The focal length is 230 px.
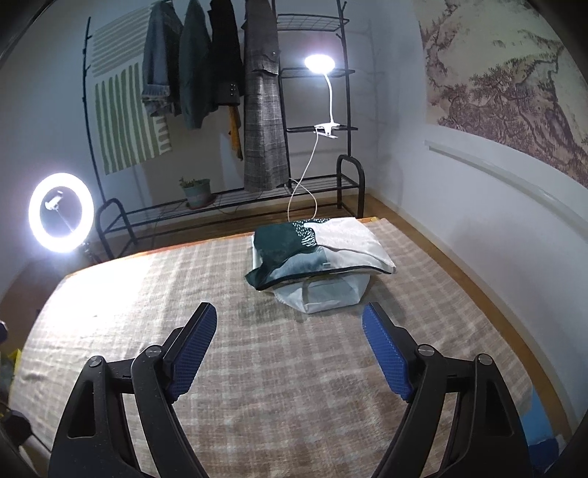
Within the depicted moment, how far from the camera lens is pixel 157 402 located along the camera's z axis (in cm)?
4.6

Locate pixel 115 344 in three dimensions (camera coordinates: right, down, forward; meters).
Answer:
(-0.329, 0.191, 0.297)

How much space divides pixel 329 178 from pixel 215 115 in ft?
2.76

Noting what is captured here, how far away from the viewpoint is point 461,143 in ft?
2.20

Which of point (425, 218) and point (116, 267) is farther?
point (425, 218)

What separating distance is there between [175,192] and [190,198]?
480 mm

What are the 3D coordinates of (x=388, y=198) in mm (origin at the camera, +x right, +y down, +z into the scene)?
(676, -314, 1434)

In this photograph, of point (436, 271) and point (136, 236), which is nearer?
point (436, 271)

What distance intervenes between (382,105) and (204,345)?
62.21 inches

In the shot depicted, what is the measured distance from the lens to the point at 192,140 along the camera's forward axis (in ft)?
4.05

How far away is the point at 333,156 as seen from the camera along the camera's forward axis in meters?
1.47

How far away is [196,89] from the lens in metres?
0.62

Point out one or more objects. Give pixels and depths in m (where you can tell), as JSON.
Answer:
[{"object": "black clothes rack", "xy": [283, 101]}, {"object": "white wall", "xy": [459, 221], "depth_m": 0.805}, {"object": "clip lamp", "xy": [320, 63], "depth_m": 0.620}, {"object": "potted plant", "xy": [197, 191], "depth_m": 1.016}, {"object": "ring light", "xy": [61, 213]}]

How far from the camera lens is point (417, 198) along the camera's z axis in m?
1.11

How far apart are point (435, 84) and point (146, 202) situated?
1.87 metres

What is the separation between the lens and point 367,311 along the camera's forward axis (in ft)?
0.35

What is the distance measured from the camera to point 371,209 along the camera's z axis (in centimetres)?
141.5

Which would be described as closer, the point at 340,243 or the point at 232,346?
the point at 232,346
